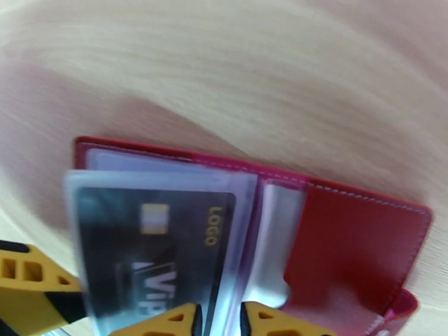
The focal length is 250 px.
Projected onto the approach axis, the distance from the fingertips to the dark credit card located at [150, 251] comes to 7 mm.
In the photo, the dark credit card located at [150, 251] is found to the left of the gripper.
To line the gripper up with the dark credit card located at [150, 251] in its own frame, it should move 26 mm to the left and 26 mm up.
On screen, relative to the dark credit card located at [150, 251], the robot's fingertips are lower.
